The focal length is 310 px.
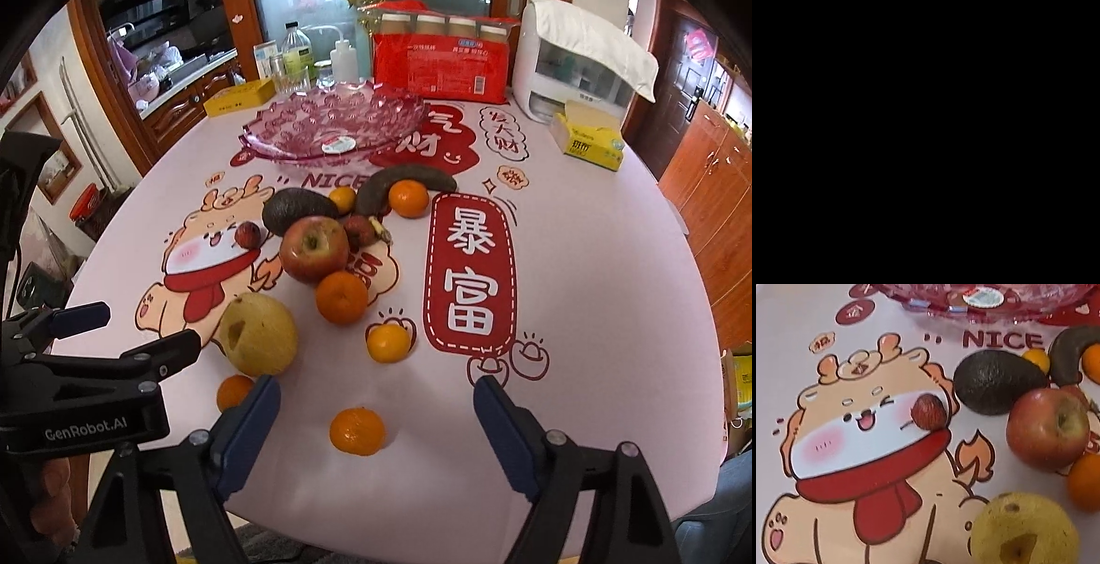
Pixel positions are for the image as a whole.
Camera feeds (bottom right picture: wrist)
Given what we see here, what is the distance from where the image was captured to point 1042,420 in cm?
20.4

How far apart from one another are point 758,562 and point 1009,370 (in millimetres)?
272

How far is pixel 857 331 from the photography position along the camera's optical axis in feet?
1.223

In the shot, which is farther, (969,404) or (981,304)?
(981,304)

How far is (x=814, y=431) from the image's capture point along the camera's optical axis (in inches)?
11.40

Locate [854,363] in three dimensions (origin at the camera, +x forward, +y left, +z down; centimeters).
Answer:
(33.7, 8.4, -7.1)

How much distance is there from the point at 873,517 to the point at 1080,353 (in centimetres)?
25.7

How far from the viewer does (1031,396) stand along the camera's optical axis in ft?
0.710

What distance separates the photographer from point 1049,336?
336 millimetres

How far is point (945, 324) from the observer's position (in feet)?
1.180

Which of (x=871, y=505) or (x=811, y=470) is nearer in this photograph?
(x=871, y=505)

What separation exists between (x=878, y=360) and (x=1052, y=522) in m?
0.250

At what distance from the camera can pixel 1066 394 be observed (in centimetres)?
21.3

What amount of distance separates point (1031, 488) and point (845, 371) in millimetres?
231

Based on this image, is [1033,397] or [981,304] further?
[981,304]

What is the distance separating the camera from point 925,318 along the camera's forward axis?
1.217ft

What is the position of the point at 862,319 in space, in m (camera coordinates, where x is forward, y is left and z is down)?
(0.387, 0.088, -0.142)
